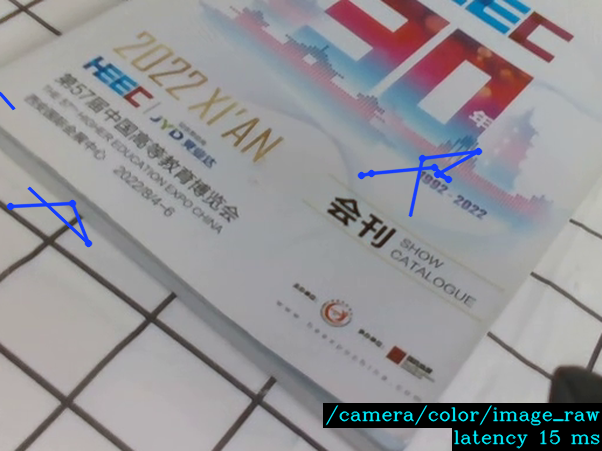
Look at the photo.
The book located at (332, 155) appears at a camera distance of 30 centimeters.
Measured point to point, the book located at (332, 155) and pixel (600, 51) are 18 centimeters apart.
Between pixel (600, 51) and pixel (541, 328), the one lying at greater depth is pixel (600, 51).
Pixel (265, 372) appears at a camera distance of 25 centimeters.
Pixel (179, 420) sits 24 centimeters from the camera.
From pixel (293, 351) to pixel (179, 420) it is 4 centimeters.
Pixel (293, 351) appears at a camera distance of 25 centimeters.
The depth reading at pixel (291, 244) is 27 centimeters.
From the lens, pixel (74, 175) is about 27 centimeters away.
